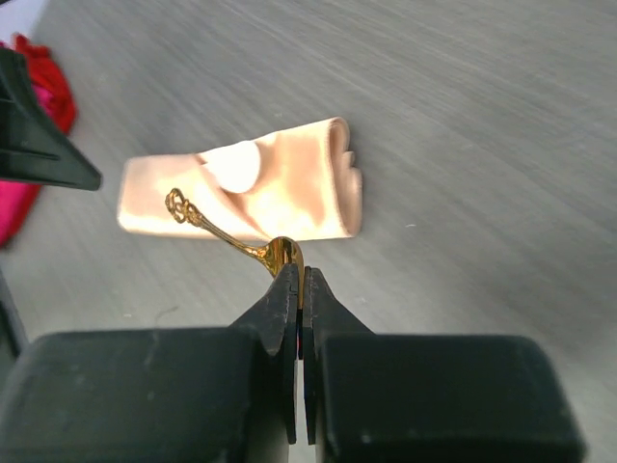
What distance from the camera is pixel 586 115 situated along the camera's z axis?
8.68 inches

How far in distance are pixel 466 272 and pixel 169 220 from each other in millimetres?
261

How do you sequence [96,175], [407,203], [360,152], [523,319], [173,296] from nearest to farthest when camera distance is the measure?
[523,319]
[407,203]
[360,152]
[96,175]
[173,296]

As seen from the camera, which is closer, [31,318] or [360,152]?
[360,152]

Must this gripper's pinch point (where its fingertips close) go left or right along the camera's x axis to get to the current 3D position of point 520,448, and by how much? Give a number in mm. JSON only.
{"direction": "right", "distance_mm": 19}

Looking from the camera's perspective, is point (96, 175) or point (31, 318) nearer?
point (96, 175)

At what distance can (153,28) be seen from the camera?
439 mm

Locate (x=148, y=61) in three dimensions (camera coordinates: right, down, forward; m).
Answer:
(-0.188, -0.198, 0.436)

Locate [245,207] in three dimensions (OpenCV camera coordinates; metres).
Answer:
(-0.054, -0.019, 0.314)

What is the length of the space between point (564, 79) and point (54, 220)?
1.860ft

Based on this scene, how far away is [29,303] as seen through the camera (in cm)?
50.2

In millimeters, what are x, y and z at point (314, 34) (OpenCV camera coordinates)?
(4, -170, 324)

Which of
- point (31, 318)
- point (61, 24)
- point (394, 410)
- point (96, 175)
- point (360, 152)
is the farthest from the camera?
point (61, 24)

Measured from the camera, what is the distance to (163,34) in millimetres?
429

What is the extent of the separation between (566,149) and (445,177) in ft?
0.230

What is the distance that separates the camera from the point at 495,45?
0.821 feet

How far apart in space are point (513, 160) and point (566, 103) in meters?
0.044

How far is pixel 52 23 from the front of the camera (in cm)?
56.5

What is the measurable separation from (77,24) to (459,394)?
0.677 metres

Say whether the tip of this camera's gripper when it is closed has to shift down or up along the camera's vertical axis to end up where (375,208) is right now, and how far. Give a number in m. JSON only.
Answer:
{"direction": "up", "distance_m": 0.034}

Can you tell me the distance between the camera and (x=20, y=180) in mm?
304

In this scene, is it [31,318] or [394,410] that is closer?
[394,410]

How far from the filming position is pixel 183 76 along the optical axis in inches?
15.82

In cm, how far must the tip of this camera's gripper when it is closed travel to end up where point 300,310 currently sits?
4.9

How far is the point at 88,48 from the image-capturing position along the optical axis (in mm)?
506

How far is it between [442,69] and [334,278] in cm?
17.0

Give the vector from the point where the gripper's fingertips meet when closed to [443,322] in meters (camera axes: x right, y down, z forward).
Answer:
(0.090, 0.042, 0.096)
